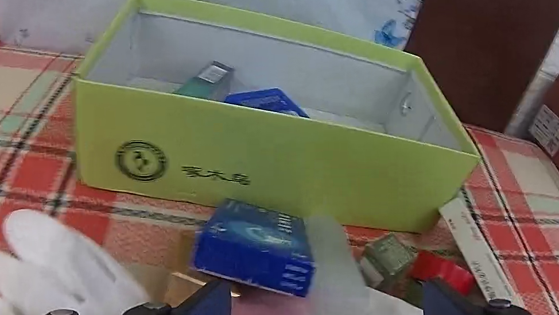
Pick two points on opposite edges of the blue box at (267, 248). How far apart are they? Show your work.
True span ≈ 5.2 cm
Edges: (201, 230), (313, 261)
Apparent span = sqrt((313 - 201)^2 + (261 - 230)^2) = 116 px
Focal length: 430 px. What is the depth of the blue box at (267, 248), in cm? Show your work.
Depth = focal length * true span / apparent span = 430 * 5.2 / 116 = 19.3 cm
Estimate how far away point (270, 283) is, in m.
0.185
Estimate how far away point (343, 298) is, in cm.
21.0
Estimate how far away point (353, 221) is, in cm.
33.1
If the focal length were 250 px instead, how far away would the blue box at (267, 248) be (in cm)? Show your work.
Depth = focal length * true span / apparent span = 250 * 5.2 / 116 = 11.2 cm
